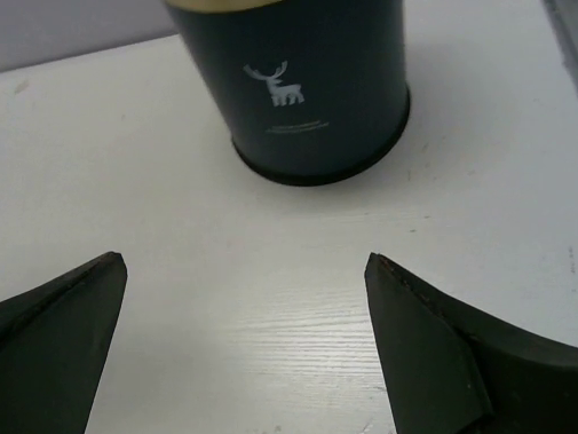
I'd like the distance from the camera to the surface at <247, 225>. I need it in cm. 52.4 cm
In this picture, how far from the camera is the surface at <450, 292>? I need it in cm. 43.5 cm
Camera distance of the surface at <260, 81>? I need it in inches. 15.6 in
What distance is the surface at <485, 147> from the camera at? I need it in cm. 50.3 cm
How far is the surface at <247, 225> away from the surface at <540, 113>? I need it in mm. 350 mm
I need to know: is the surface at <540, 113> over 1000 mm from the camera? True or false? false
